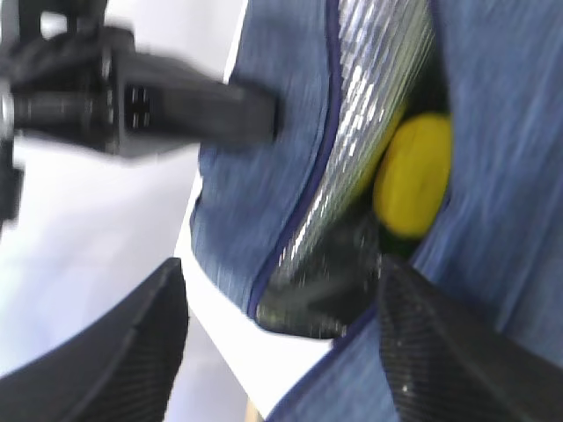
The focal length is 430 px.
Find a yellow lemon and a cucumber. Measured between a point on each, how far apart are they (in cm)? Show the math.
Yellow lemon: at (414, 171), depth ~ 20.5 cm
Cucumber: at (331, 277), depth ~ 23.9 cm
Difference in the image plane ~ 6.7 cm
Depth difference = 23.9 - 20.5 = 3.4 cm
Distance = sqrt(difference in the image plane**2 + depth difference**2) = sqrt(6.7**2 + 3.4**2) = 7.5 cm
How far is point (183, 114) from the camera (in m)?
0.19
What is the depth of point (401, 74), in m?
0.18
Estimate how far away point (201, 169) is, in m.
0.20
